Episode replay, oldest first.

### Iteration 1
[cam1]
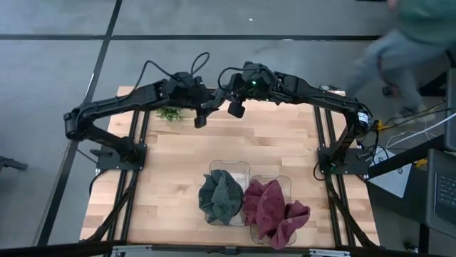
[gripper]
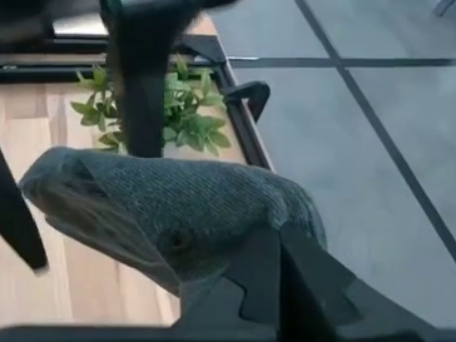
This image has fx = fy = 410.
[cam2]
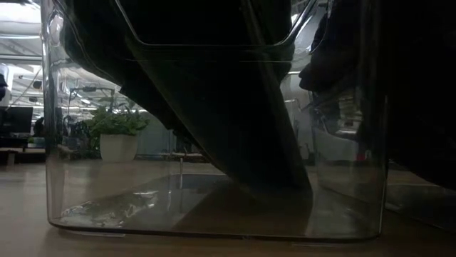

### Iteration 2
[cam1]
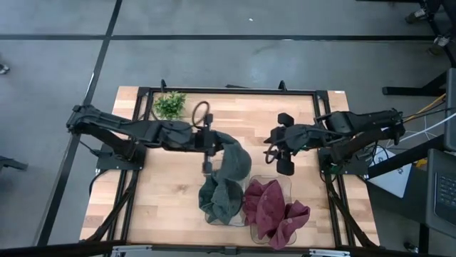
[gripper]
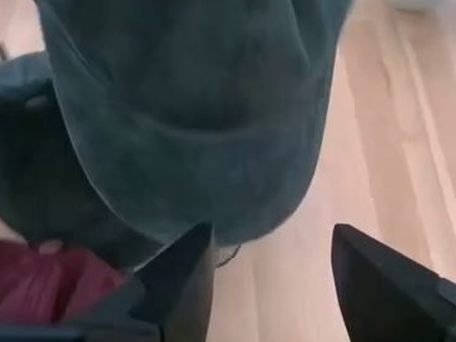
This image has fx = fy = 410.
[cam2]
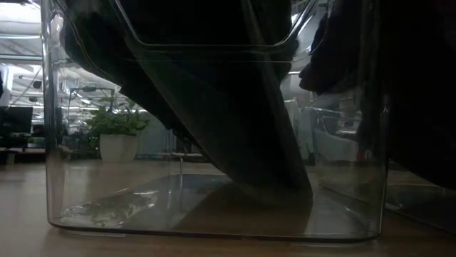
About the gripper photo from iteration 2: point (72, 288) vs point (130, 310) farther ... Point (72, 288)
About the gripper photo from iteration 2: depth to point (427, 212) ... 17.3 in
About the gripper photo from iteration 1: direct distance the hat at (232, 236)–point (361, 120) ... 80.5 in
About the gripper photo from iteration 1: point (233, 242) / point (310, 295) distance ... 1.8 in
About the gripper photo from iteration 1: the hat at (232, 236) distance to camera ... 4.5 in
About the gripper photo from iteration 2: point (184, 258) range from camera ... 3.2 in
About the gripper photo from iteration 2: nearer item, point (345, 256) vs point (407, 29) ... Point (345, 256)
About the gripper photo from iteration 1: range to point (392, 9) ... 110.0 in
